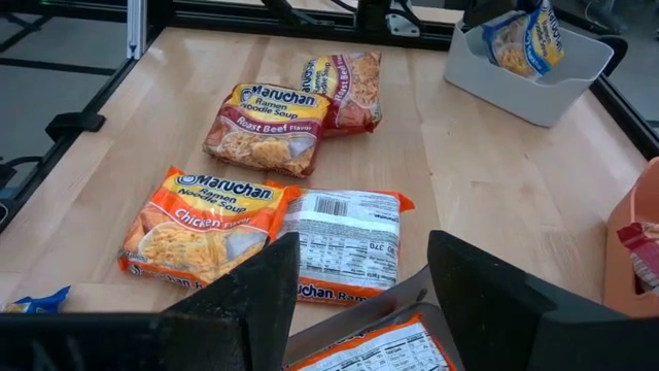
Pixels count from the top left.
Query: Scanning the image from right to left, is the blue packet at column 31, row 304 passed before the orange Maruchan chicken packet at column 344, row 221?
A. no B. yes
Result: A.
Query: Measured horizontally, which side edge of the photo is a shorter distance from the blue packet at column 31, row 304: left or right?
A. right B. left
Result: B.
